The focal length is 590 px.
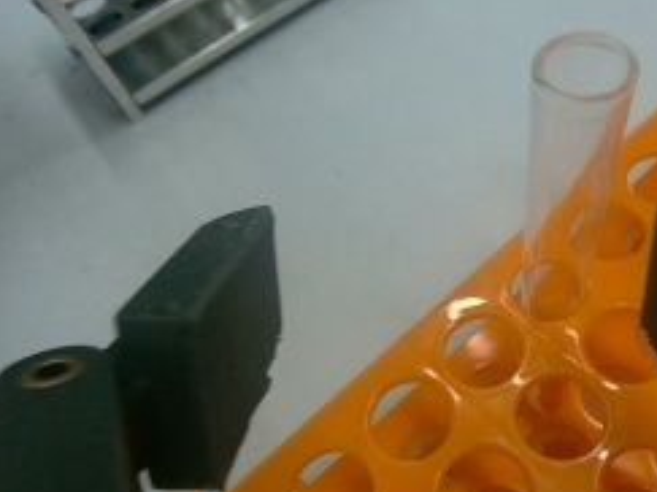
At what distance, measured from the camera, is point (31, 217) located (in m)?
0.296

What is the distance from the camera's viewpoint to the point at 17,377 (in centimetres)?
7.3

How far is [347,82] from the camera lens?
288mm

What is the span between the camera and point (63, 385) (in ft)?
0.231

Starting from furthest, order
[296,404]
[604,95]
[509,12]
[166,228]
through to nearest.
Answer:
[509,12] → [166,228] → [296,404] → [604,95]

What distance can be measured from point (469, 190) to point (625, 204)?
3.43 inches

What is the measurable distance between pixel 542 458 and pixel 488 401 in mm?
16

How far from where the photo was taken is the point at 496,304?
0.136 m

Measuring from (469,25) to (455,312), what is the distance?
0.654 feet

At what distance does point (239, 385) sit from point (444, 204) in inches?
6.10

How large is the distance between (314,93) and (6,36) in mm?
247

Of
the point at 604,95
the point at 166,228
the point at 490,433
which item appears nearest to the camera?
the point at 604,95

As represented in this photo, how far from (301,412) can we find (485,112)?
14.6 centimetres

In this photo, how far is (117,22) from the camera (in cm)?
29.5

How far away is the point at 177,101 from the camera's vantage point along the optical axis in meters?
0.319

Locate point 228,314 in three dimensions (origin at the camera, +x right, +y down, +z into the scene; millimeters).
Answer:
(-13, 9, 82)

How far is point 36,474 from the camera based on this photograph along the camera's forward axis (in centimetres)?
5.8

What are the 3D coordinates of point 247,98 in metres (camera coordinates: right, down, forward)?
(-0.039, -0.073, 0.304)

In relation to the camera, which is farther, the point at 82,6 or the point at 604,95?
the point at 82,6

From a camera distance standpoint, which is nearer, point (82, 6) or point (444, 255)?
point (444, 255)

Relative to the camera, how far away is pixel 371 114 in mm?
269

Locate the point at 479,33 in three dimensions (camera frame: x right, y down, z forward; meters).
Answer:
(0.075, -0.104, 0.281)

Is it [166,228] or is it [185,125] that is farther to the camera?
[185,125]
